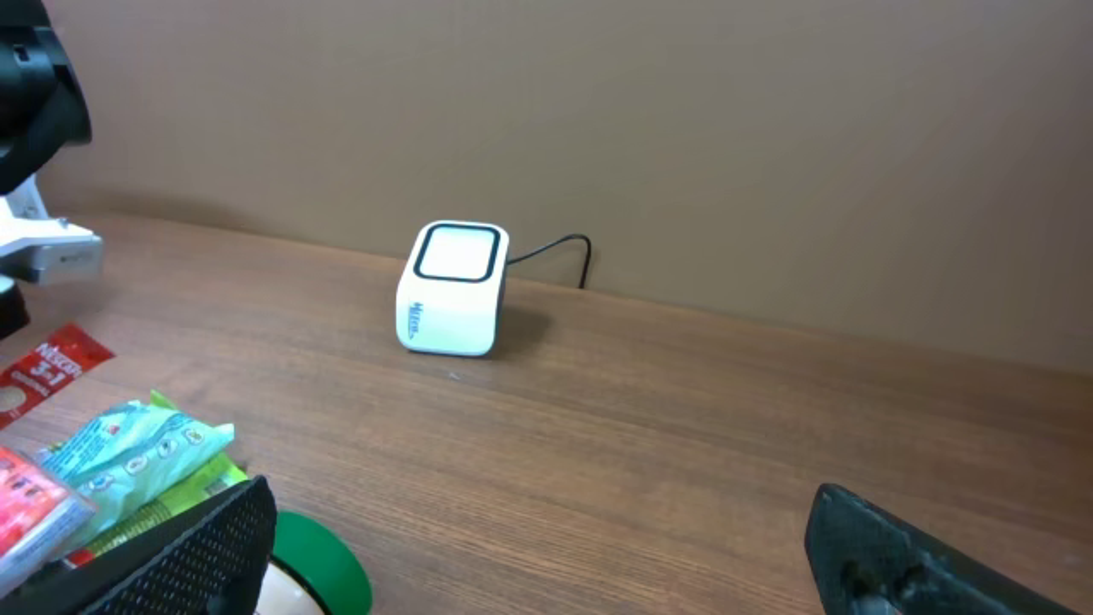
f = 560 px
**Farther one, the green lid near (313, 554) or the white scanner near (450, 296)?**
white scanner

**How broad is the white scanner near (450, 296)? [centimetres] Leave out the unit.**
9.2

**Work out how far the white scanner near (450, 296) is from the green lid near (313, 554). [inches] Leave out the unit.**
10.9

